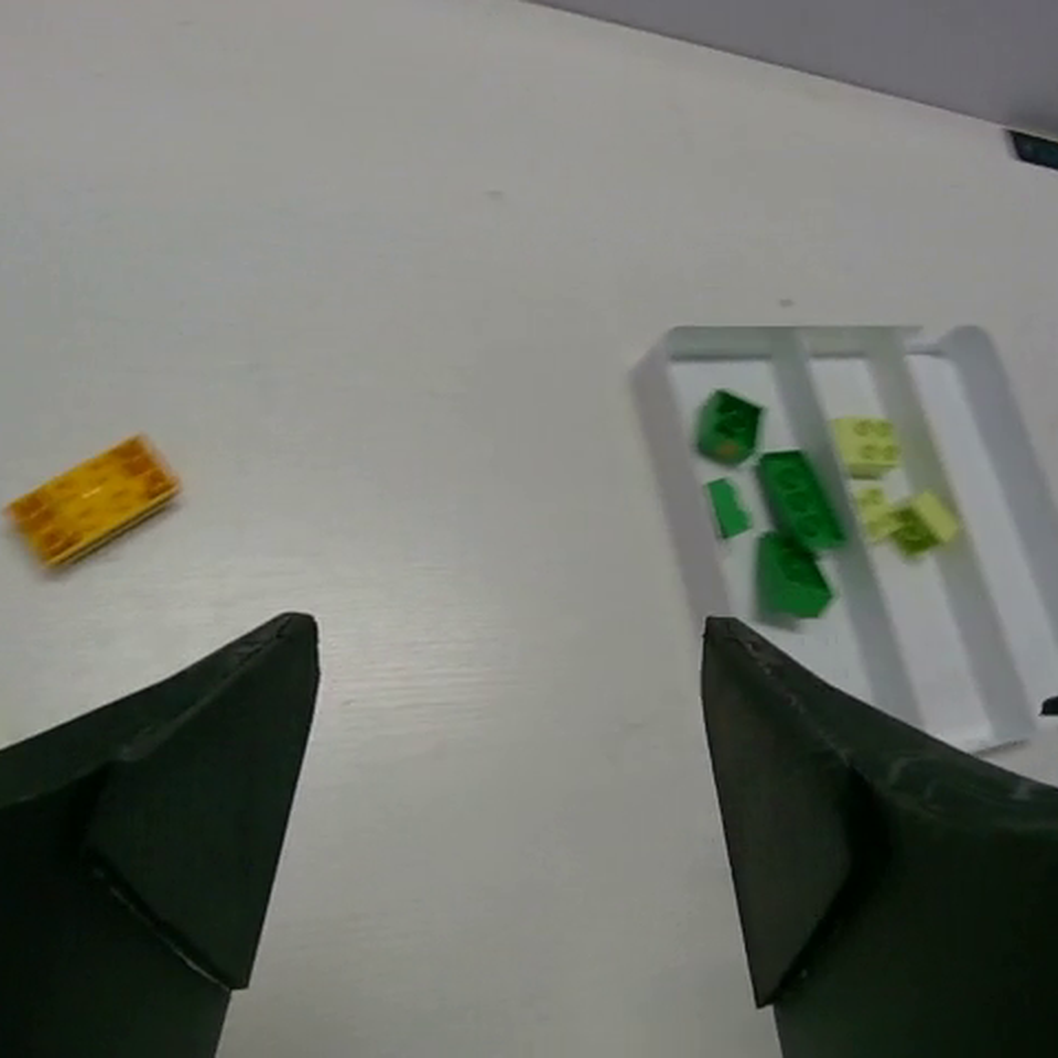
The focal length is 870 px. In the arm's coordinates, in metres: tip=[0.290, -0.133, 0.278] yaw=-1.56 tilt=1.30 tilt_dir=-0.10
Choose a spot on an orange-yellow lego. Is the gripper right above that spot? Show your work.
Orange-yellow lego: pixel (95, 501)
Where the gripper would land: (304, 793)
Gap right in the picture ≈ -0.104 m
Gap up in the picture ≈ 0.114 m
Picture right, in the arm's axes = (cos(yaw), sin(yaw)) = (cos(-1.56), sin(-1.56)) = (0.011, -1.000)
Picture up, in the arm's axes = (-sin(yaw), cos(yaw)) = (1.000, 0.011)
Move = gap right * picture right + gap up * picture up = -0.104 * (0.011, -1.000) + 0.114 * (1.000, 0.011) = (0.113, 0.105) m
New position = tip + move = (0.290, -0.133) + (0.113, 0.105) = (0.403, -0.028) m
Length of the move = sqrt(0.113^2 + 0.105^2) = 0.154 m
Lined up (within 0.02 m)? 0.154 >= 0.02, so no
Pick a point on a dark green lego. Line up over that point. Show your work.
Dark green lego: pixel (796, 497)
Where the gripper would land: (304, 793)
Gap right in the picture ≈ 0.260 m
Gap up in the picture ≈ 0.177 m
Picture right, in the arm's axes = (cos(yaw), sin(yaw)) = (cos(-1.56), sin(-1.56)) = (0.011, -1.000)
Picture up, in the arm's axes = (-sin(yaw), cos(yaw)) = (1.000, 0.011)
Move = gap right * picture right + gap up * picture up = 0.260 * (0.011, -1.000) + 0.177 * (1.000, 0.011) = (0.180, -0.258) m
New position = tip + move = (0.290, -0.133) + (0.180, -0.258) = (0.470, -0.391) m
Length of the move = sqrt(0.180^2 + (-0.258)^2) = 0.315 m
Lined up to begin with (within 0.02 m)? 0.315 >= 0.02, so no
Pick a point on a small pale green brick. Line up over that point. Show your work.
Small pale green brick: pixel (869, 450)
Where the gripper would land: (304, 793)
Gap right in the picture ≈ 0.313 m
Gap up in the picture ≈ 0.215 m
Picture right, in the arm's axes = (cos(yaw), sin(yaw)) = (cos(-1.56), sin(-1.56)) = (0.011, -1.000)
Picture up, in the arm's axes = (-sin(yaw), cos(yaw)) = (1.000, 0.011)
Move = gap right * picture right + gap up * picture up = 0.313 * (0.011, -1.000) + 0.215 * (1.000, 0.011) = (0.218, -0.311) m
New position = tip + move = (0.290, -0.133) + (0.218, -0.311) = (0.508, -0.444) m
Length of the move = sqrt(0.218^2 + (-0.311)^2) = 0.380 m
Lined up to begin with (within 0.02 m)? 0.380 >= 0.02, so no
